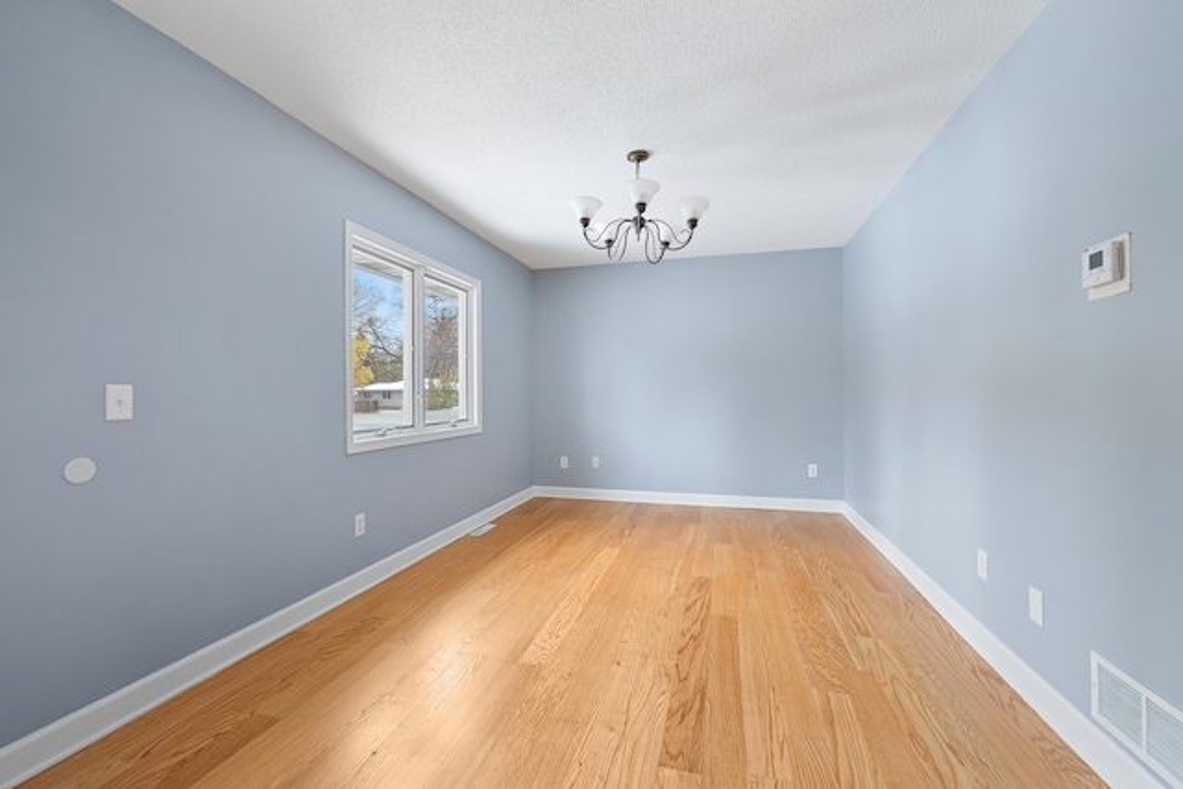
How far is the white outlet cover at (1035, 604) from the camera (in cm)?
167.0
